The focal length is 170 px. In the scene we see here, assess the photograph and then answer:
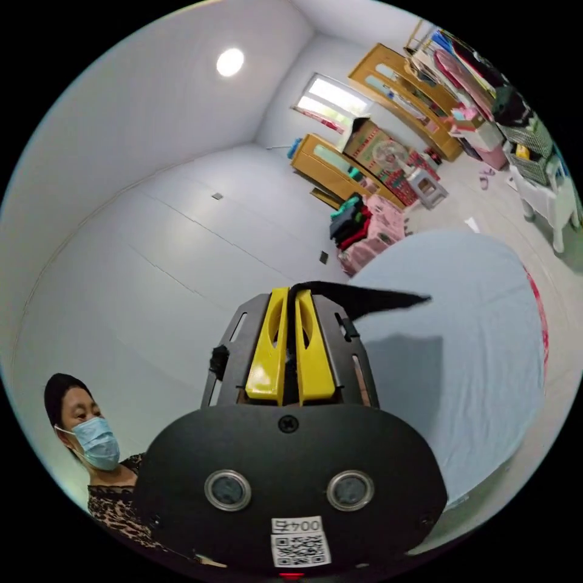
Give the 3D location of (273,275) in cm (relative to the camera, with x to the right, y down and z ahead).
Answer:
(-19.2, -20.7, 174.2)

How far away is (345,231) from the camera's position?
2.018 m

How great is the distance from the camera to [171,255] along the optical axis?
1.321 meters

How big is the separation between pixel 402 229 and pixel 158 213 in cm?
327.7

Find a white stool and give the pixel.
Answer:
(550, 201)

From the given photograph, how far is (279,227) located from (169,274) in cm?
140.7

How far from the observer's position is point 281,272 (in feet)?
5.918

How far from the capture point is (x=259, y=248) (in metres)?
1.804

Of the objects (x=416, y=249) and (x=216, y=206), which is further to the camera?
(x=216, y=206)

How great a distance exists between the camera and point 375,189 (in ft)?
8.274

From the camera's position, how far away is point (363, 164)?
7.352 ft

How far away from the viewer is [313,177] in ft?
9.082

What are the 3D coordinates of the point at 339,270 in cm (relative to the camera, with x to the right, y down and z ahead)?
(64.9, -33.8, 223.8)

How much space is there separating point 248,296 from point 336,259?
1400 mm

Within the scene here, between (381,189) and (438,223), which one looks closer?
(438,223)

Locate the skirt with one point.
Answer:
[364,299]

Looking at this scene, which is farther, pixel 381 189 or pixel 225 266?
pixel 381 189

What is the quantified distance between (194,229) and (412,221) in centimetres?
309.2

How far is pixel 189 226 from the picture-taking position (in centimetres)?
152.4
